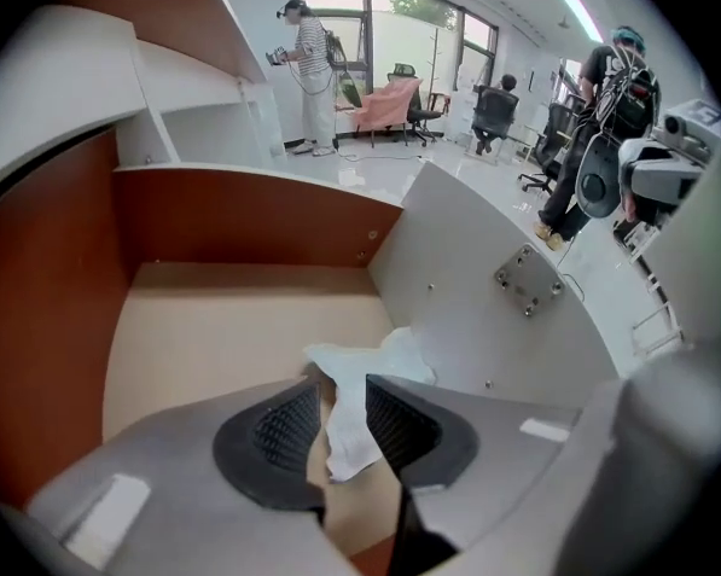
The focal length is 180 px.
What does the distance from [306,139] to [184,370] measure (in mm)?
2853

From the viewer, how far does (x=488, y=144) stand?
6.655ft

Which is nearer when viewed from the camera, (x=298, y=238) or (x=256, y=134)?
(x=298, y=238)

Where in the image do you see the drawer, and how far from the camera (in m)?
(196,333), 0.112 m

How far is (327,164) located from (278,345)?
6.253 feet

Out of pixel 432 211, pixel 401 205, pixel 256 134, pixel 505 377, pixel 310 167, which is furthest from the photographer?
pixel 310 167

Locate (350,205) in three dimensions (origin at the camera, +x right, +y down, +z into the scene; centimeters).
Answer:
(-0.9, -8.1, 17.2)

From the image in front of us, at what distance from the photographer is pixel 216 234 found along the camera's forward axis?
5.46 inches

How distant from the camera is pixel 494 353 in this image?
0.12 m

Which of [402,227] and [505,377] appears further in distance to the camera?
[402,227]

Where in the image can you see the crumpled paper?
[371, 359]

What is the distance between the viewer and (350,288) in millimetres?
223

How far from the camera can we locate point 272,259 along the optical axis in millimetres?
187

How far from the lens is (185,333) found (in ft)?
0.35

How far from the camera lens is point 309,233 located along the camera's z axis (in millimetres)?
182

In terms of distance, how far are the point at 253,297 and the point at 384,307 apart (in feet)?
0.49

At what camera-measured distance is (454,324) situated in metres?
0.15

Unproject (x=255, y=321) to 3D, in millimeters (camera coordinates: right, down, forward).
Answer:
(-93, 30, 145)

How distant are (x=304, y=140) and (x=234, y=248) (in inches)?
107.83
